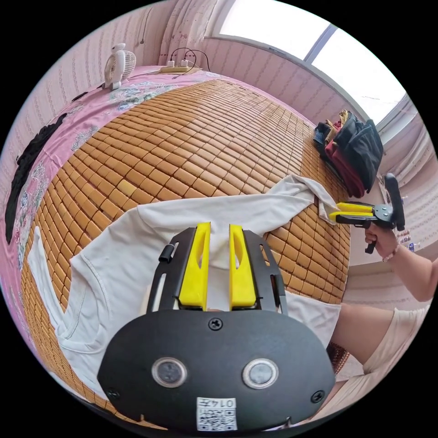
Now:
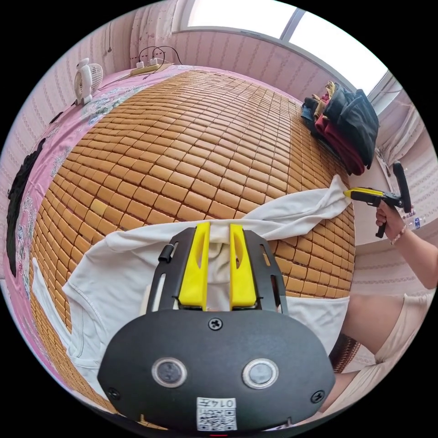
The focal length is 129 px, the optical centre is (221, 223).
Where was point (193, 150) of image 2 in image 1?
[222, 155]
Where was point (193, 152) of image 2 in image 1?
[221, 156]
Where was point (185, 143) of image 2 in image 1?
[215, 148]
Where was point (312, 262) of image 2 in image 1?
[312, 266]
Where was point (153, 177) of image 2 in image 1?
[185, 171]
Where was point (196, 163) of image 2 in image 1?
[224, 166]
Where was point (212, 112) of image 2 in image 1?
[238, 124]
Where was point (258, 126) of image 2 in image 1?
[276, 144]
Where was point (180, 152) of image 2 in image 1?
[210, 154]
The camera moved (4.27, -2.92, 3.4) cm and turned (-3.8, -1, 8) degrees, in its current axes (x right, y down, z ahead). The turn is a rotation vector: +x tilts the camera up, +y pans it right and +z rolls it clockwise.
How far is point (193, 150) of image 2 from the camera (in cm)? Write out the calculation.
Same point in image 1: (222, 155)
Lens distortion: too large to triangulate
Depth by eye ≈ 25.4 cm
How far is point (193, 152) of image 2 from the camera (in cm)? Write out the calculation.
Same point in image 1: (221, 156)
Lens distortion: too large to triangulate
Depth by eye ≈ 25.3 cm
